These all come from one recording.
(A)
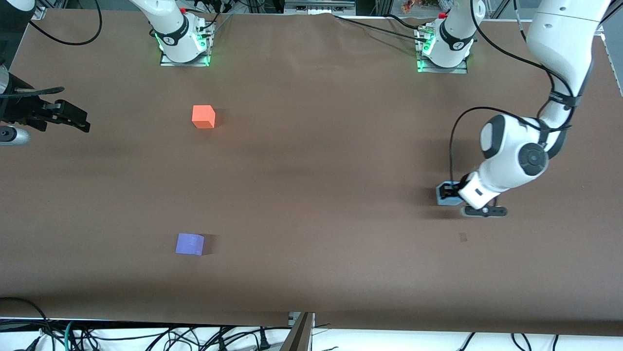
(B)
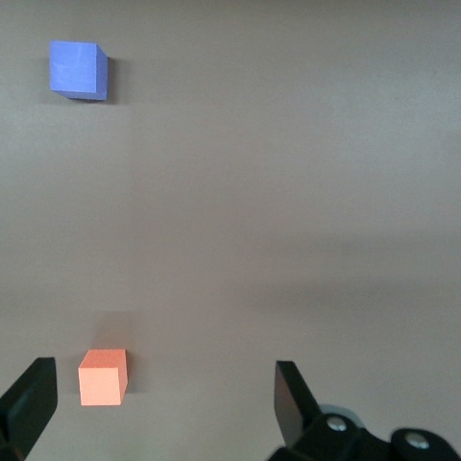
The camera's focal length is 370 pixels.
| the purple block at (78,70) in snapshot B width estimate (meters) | 0.08 |
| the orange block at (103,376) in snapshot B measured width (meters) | 0.08 |
